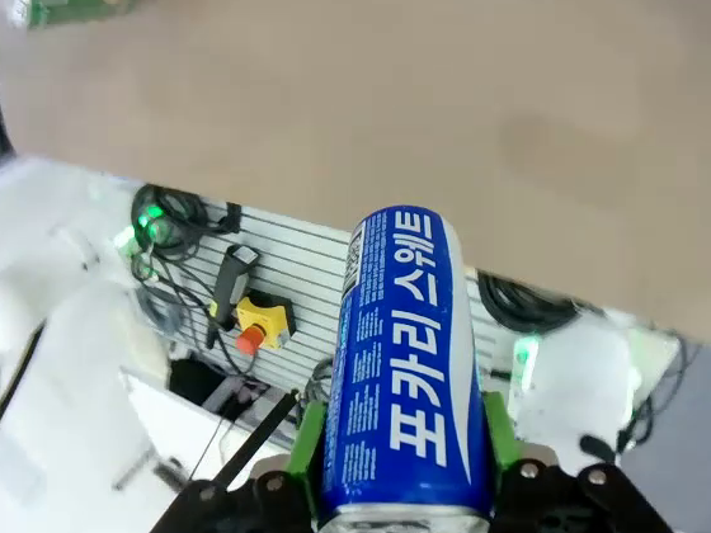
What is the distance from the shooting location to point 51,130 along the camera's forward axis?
577 mm

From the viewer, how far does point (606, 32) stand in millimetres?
250

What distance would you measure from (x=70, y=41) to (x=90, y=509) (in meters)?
2.445

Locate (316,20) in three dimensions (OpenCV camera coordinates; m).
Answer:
(-0.033, -0.199, 0.336)

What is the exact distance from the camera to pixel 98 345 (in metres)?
1.855

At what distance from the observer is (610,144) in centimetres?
29.3

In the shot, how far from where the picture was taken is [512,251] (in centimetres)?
38.2

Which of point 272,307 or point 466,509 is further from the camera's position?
point 272,307

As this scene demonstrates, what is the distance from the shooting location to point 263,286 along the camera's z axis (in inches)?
28.86

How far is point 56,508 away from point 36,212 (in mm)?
1450

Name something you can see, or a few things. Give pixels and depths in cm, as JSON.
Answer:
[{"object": "blue can", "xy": [408, 357], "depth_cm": 11.3}]

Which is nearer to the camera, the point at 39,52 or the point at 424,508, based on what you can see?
the point at 424,508

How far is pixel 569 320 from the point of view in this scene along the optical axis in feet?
1.636

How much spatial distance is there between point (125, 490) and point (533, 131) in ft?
8.680

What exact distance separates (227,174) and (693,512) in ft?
7.790

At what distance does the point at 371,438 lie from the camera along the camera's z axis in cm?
10.0

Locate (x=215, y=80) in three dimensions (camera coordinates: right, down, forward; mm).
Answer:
(-138, -181, 410)
